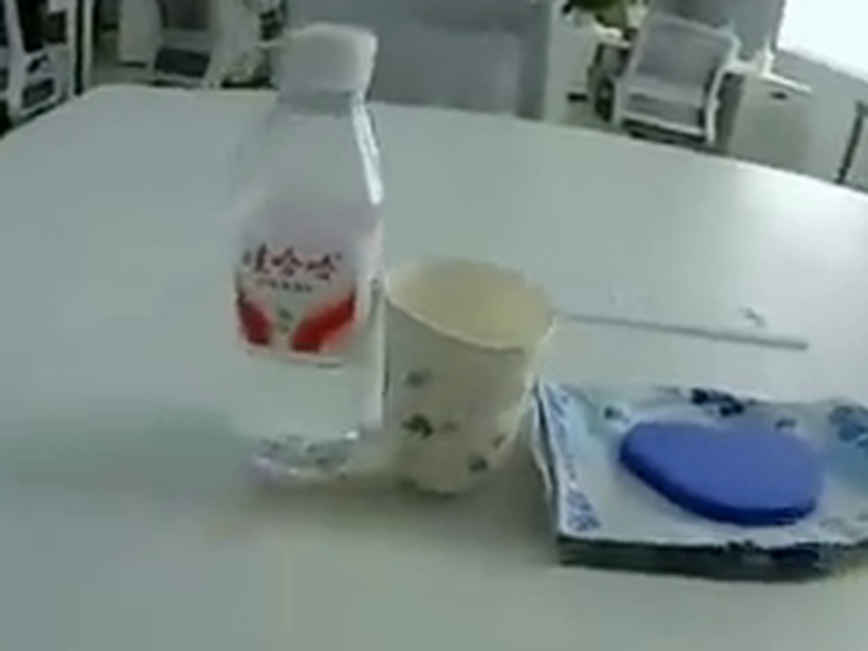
[request] Which way should I push the bottle at (309, 253) to get it farther from the cup: right or left, from the camera's view?
[reply] left
[request] Which way do you tap the bottle at (309, 253), right or left in this view, to close the gap between it and the cup?
[reply] right
[request] Which of the bottle at (309, 253) or the cup would a wiper moving upward from the image's bottom border reach sooner?
[reply] the cup
